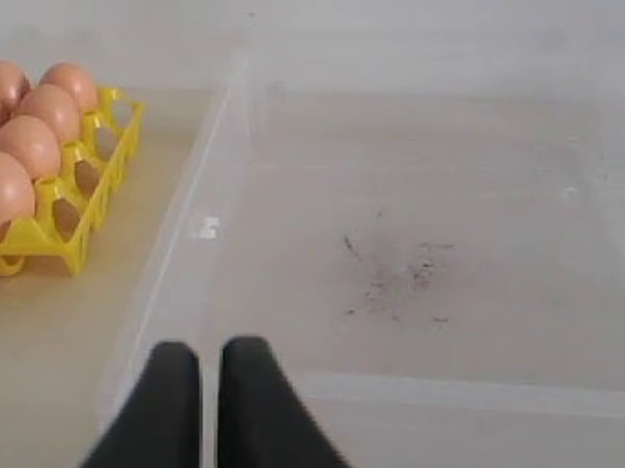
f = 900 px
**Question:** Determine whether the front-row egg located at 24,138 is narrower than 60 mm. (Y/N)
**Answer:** Y

